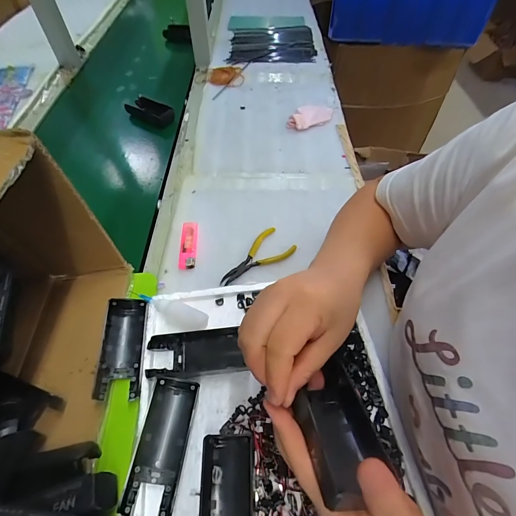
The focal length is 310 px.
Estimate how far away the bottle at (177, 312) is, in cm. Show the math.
Edge pixels: (137, 295), (206, 327)
True size parallel to the image plane ≈ 9.0 cm
Size in pixels = √((206 - 137)² + (327 - 295)²) = 76 px
Depth = focal length · true size / size in pixels = 310 · 9.0 / 76 = 36.7 cm
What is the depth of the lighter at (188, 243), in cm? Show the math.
Edge pixels: (191, 222), (186, 269)
True size parallel to the image plane ≈ 6.9 cm
Size in pixels = √((191 - 186)² + (269 - 222)²) = 47 px
Depth = focal length · true size / size in pixels = 310 · 6.9 / 47 = 45.5 cm
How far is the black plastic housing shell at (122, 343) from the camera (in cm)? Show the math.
Edge pixels: (112, 298), (103, 401)
True size parallel to the image plane ≈ 11.3 cm
Size in pixels = √((112 - 103)² + (401 - 298)²) = 103 px
Depth = focal length · true size / size in pixels = 310 · 11.3 / 103 = 34.0 cm
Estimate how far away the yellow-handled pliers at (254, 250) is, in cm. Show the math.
Edge pixels: (219, 282), (297, 246)
True size parallel to the image plane ≈ 12.0 cm
Size in pixels = √((297 - 219)² + (282 - 246)²) = 86 px
Depth = focal length · true size / size in pixels = 310 · 12.0 / 86 = 43.3 cm
